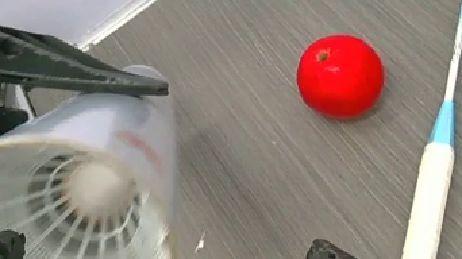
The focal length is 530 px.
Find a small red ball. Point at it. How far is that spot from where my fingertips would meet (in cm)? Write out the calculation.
Where the fingertips would meet: at (160, 246), depth ≈ 14.9 cm
Small red ball: at (341, 72), depth ≈ 46.4 cm
Ahead = object depth - fingertip depth = 46.4 - 14.9 = 31.5 cm
Right of the fingertips ≈ 15.2 cm
Down from the fingertips ≈ -11.5 cm
Straight-line distance = sqrt(ahead^2 + right^2 + down^2) = sqrt(31.5^2 + 15.2^2 + (-11.5)^2) = 36.8 cm
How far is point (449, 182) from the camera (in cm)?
44.0
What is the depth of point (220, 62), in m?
0.599
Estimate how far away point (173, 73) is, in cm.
61.9
